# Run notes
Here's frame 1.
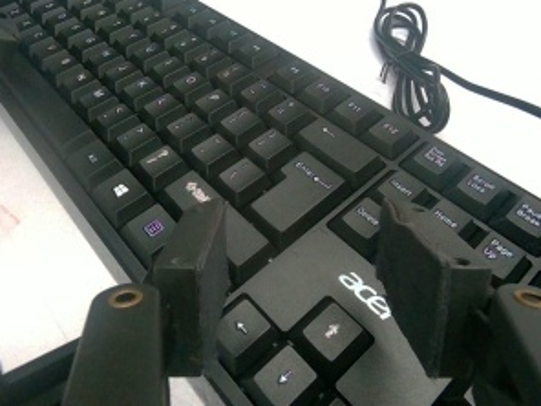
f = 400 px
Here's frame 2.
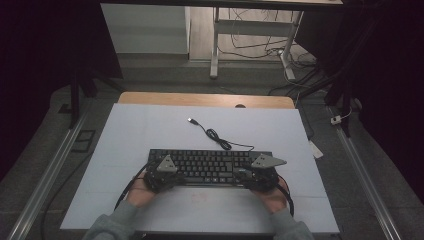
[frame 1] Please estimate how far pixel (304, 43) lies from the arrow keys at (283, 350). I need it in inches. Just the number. 7.8
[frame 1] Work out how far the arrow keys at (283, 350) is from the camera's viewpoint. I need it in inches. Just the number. 4.4
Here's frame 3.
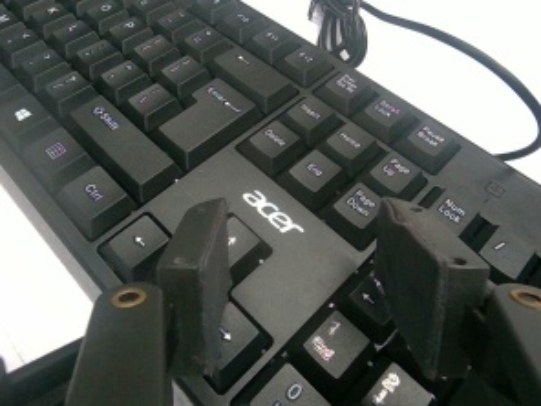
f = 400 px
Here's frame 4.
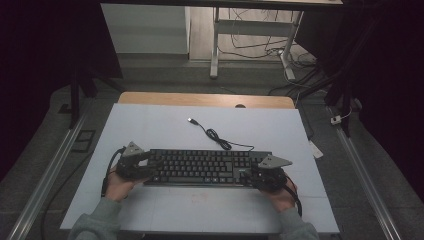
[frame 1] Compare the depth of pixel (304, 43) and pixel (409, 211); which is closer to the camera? pixel (409, 211)
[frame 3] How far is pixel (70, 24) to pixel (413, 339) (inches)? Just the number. 7.2
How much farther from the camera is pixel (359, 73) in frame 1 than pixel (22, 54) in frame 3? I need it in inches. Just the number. 2.6
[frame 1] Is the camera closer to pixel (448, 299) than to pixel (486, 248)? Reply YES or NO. YES
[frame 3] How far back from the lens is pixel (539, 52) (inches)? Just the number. 8.5
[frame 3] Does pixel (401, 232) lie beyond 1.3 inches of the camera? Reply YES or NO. YES
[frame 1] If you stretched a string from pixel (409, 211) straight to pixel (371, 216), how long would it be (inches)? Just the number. 1.9
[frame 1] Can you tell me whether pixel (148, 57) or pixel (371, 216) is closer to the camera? pixel (371, 216)
